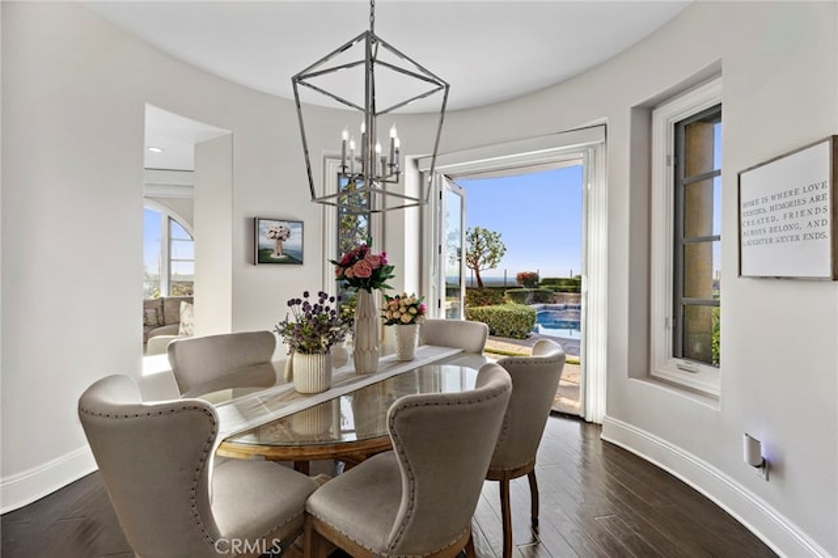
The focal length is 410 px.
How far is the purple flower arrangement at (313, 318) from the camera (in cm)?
171.3
